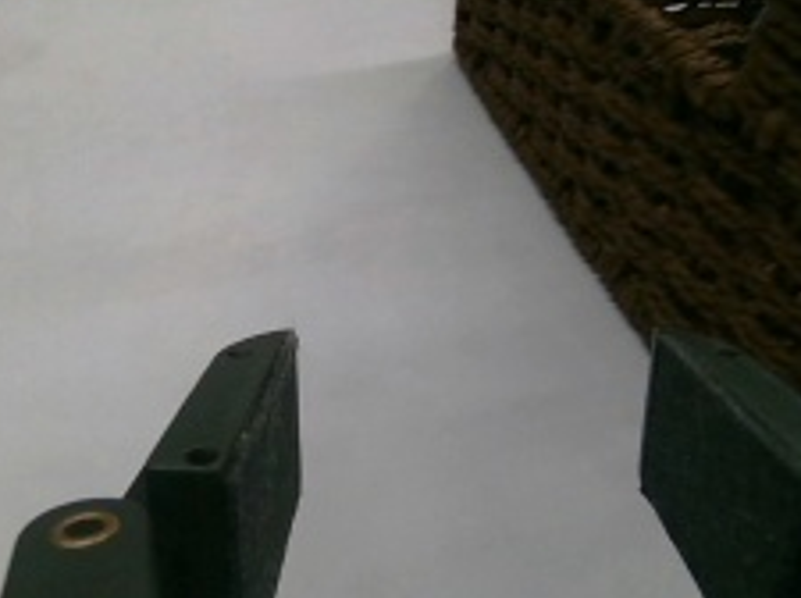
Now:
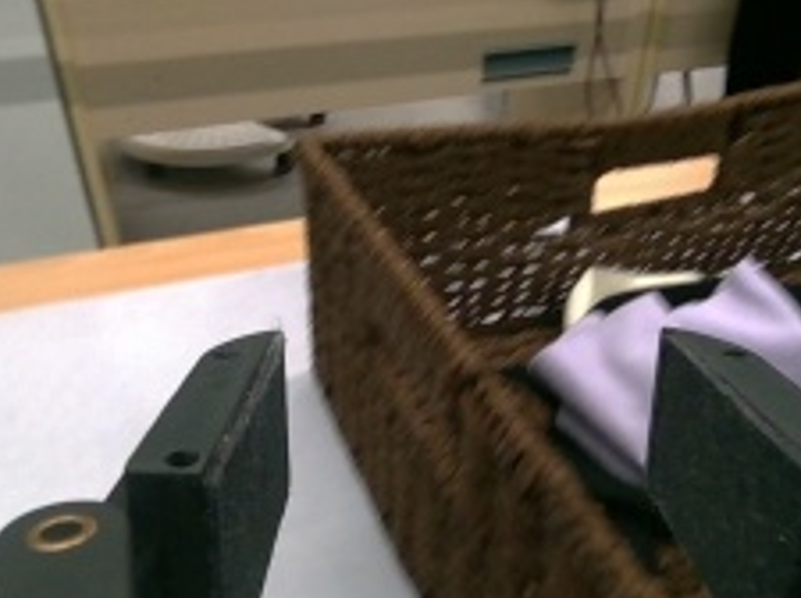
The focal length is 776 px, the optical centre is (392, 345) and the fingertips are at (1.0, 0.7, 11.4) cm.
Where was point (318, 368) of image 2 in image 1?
[461, 44]
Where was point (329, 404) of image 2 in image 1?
[475, 83]
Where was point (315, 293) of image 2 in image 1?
out of view
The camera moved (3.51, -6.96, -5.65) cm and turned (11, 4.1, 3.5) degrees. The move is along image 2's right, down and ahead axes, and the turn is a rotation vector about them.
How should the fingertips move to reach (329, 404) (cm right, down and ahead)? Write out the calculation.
Match in image 1: (475, 83)
Lens distortion: small
Without the rotation = (475, 83) rotated by (-11, -4.1, -3.5) degrees = (406, 239)
Parallax in y = 239 - 404 = -165 px
Pixels from centre = 239 - 345 = -106 px
Depth = (focal length * move down - pixels from centre * move ahead) / parallax = (776 * (-6.96) - (-106) * (-5.65)) / (-165) = (-5400.96 - 598.9) / (-165) = -5999.86 / (-165) = 36.4 cm
Right of the camera = (x - centre x) * depth / focal length = (329 - 392) * 36.4 / 776 = -3.0 cm
Down from the camera = (y - centre y) * depth / focal length = (404 - 345) * 36.4 / 776 = 2.8 cm
From the fingertips = (right, down, depth) - fingertips = (-3.0, 2.8, 36.4) - (1.0, 0.7, 11.4) = (-4.0, 2.1, 25.0) cm
Would closing now pinch that exact spot? no
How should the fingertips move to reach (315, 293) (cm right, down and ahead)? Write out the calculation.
Match in image 1: out of view, so can't triangulate
Depth ~ 33.7 cm
Right of the camera = (x - centre x) * depth / focal length = (315 - 392) * 33.7 / 776 = -3.3 cm
Down from the camera = (y - centre y) * depth / focal length = (293 - 345) * 33.7 / 776 = -2.3 cm
From the fingertips = (right, down, depth) - fingertips = (-3.3, -2.3, 33.7) - (1.0, 0.7, 11.4) = (-4.3, -3.0, 22.3) cm
Would closing now pinch that exact spot? no
